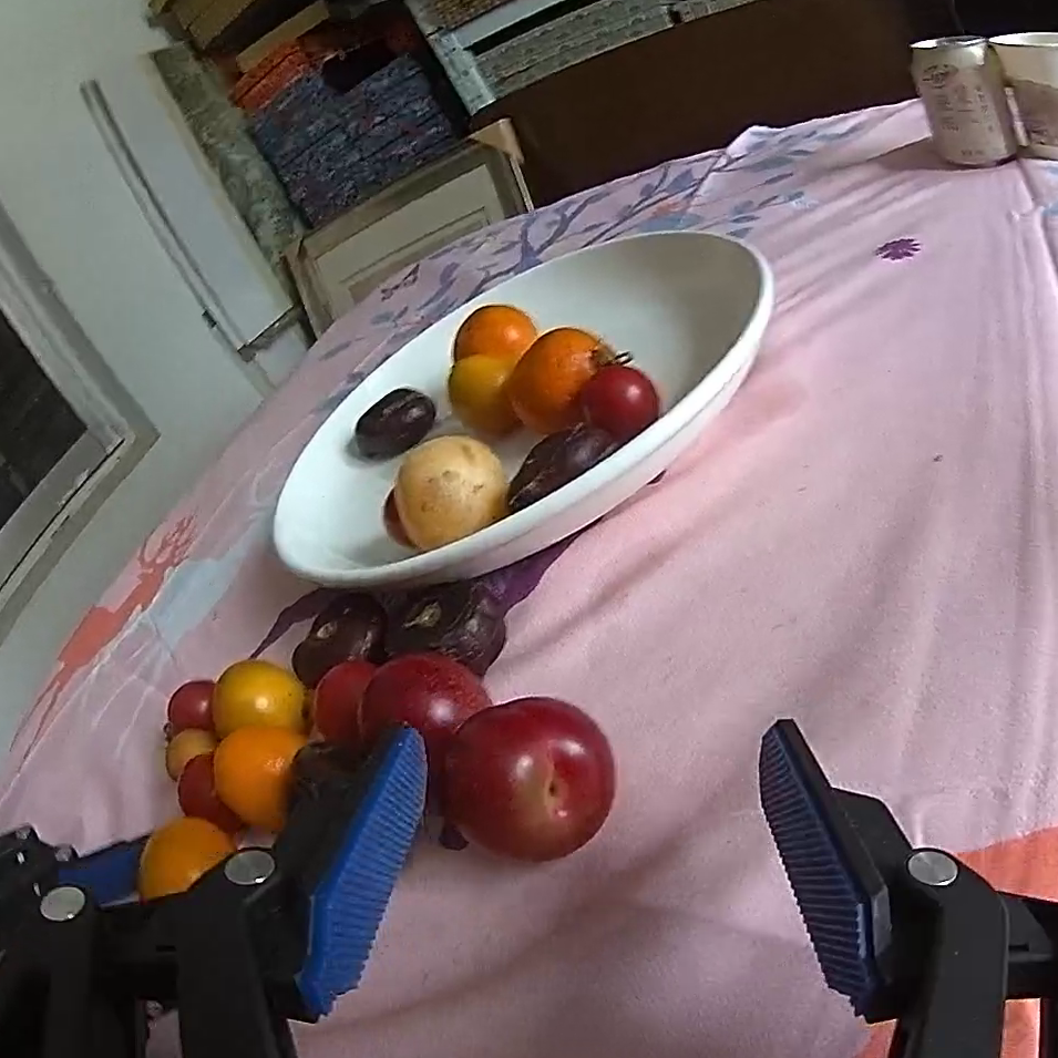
> The plate at 702,339 lands on which side, left or right, if the image is flipped side-to-side?
left
> Is a small rightward camera yaw a good way to centre the plate at 702,339?
yes
